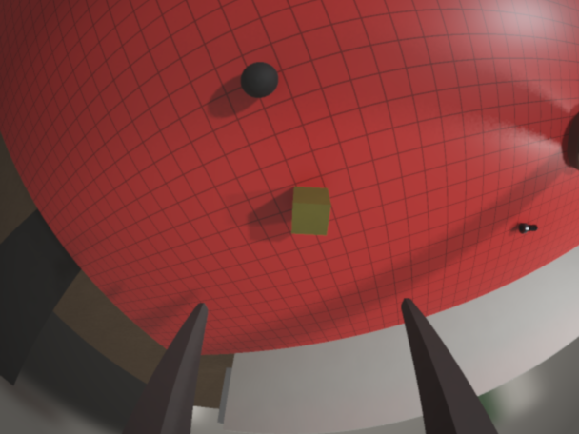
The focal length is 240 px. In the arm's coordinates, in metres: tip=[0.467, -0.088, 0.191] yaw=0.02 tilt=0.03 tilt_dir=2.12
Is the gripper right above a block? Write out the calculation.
Block: pixel (310, 210)
Spot straight below the gripper: (304, 215)
Offset right in the picture ~ 0.005 m
Offset up in the picture ~ 0.005 m
Picture right, in the arm's axes = (cos(yaw), sin(yaw)) = (cos(0.02), sin(0.02)) = (1.000, 0.020)
Picture up, in the arm's axes = (-sin(yaw), cos(yaw)) = (-0.020, 1.000)
Move = offset right * picture right + offset up * picture up = 0.005 * (1.000, 0.020) + 0.005 * (-0.020, 1.000) = (0.005, 0.005) m
Goal = tip + move = (0.467, -0.088) + (0.005, 0.005) = (0.472, -0.083) m
Length of the move = sqrt(0.005**2 + 0.005**2) = 0.007 m
Lined up (within 0.02 m)? 0.007 < 0.02, so yes
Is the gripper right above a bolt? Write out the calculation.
Bolt: pixel (526, 227)
Spot straight below the gripper: (304, 215)
Offset right in the picture ~ 0.293 m
Offset up in the picture ~ -0.030 m
Picture right, in the arm's axes = (cos(yaw), sin(yaw)) = (cos(0.02), sin(0.02)) = (1.000, 0.020)
Picture up, in the arm's axes = (-sin(yaw), cos(yaw)) = (-0.020, 1.000)
Move = offset right * picture right + offset up * picture up = 0.293 * (1.000, 0.020) + (-0.030) * (-0.020, 1.000) = (0.294, -0.024) m
Goal = tip + move = (0.467, -0.088) + (0.294, -0.024) = (0.761, -0.112) m
Length of the move = sqrt(0.294**2 + (-0.024)**2) = 0.295 m
Lined up (within 0.02 m)? 0.295 >= 0.02, so no
